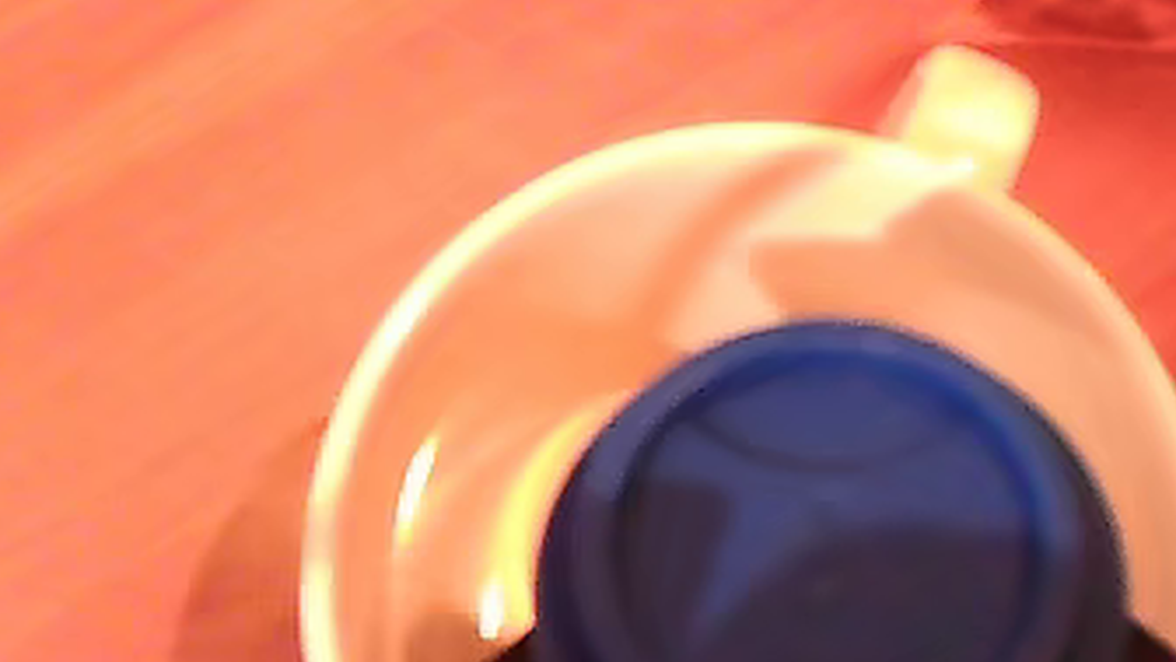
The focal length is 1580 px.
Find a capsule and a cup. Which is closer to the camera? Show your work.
Capsule: at (827, 583), depth: about 8.9 cm
Cup: at (439, 429), depth: about 14.9 cm
Comparison: 8.9 < 14.9
Closer: capsule
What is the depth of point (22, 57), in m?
0.223
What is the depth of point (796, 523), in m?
0.091
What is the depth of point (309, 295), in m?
0.219
